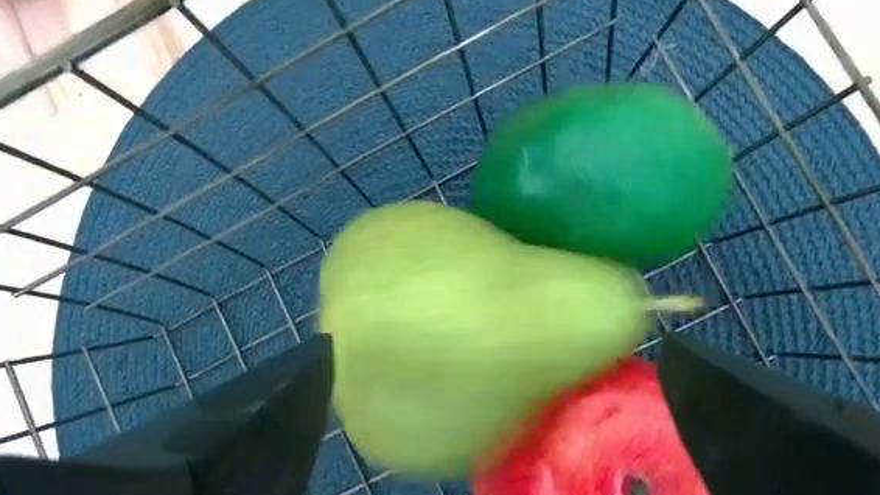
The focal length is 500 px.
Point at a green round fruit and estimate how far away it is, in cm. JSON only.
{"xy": [602, 182], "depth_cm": 14.0}
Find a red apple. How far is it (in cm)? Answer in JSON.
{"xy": [594, 481], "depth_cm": 13.0}
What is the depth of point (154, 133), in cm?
24.0
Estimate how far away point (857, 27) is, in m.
0.204
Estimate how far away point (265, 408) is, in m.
0.074
